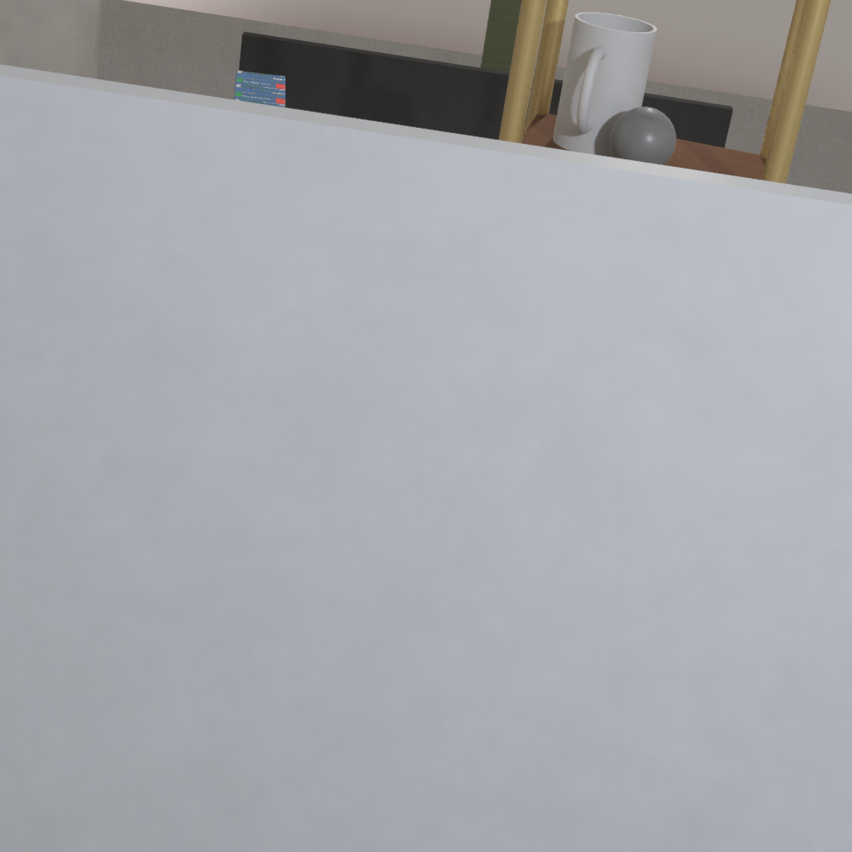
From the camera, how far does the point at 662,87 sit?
585.4 cm

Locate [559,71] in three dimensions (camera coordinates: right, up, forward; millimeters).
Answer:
(479, 1275, 5852)

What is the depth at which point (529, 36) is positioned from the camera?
4.393ft

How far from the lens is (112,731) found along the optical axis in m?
0.932

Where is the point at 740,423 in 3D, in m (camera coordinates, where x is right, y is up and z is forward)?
(0.161, 0.002, 0.832)

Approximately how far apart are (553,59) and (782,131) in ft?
0.937

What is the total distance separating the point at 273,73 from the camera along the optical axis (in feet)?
7.498

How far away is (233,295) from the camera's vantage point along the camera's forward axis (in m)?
0.815

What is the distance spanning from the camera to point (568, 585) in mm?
878

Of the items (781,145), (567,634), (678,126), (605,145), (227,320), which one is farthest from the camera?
(678,126)

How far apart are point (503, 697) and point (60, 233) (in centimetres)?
34.9

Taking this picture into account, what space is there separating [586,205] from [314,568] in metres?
0.248

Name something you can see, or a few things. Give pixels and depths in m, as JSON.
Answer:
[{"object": "mug", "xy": [601, 79], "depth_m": 1.417}]

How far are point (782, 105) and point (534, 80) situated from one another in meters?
0.298

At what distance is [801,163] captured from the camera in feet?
16.951

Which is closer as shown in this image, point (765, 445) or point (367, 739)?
point (765, 445)

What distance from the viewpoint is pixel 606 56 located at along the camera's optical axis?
4.621ft

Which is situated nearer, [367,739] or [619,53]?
[367,739]
